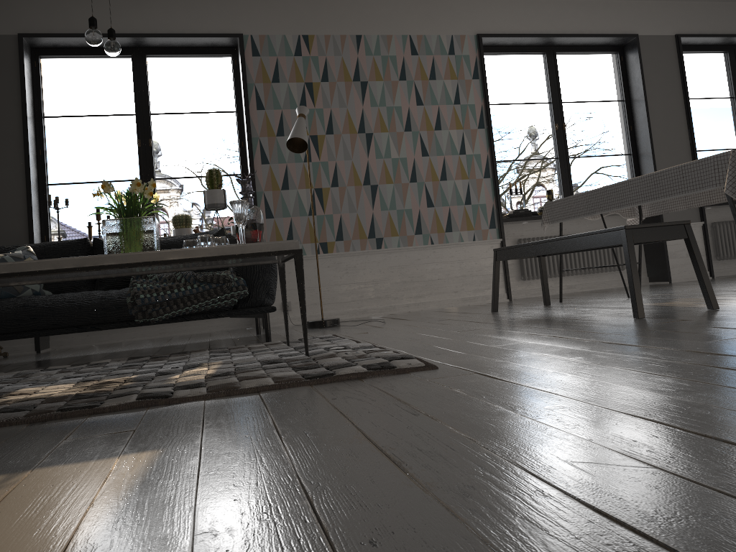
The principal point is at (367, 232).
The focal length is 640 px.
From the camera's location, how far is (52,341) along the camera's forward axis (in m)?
5.35

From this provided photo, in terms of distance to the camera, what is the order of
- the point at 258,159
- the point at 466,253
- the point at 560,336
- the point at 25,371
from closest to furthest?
1. the point at 560,336
2. the point at 25,371
3. the point at 258,159
4. the point at 466,253

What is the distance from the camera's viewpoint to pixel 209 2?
5.68 metres

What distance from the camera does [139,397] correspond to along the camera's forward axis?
74.0 inches

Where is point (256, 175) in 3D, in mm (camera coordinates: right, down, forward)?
(-981, -508, 5619)

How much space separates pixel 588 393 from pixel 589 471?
1.83 ft

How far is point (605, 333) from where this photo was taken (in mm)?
2573

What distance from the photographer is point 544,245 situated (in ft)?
12.9

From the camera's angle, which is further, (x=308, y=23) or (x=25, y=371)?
(x=308, y=23)

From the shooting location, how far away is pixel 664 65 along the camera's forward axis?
266 inches

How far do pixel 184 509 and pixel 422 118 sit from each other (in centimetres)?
540

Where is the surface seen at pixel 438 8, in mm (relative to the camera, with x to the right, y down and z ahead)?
(691, -2188, 6202)

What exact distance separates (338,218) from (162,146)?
105 ft

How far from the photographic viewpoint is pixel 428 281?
5.89 meters

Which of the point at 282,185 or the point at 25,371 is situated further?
the point at 282,185

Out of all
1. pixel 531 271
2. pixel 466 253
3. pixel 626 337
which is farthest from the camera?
pixel 531 271

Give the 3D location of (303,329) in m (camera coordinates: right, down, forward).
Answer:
(-0.27, 0.40, 2.65)

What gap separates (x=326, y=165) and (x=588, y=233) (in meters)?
2.87

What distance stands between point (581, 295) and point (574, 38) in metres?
2.69

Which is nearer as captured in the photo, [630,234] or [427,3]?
[630,234]

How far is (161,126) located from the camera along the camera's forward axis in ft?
117

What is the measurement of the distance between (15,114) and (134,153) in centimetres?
3172

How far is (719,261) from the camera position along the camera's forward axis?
23.0 ft
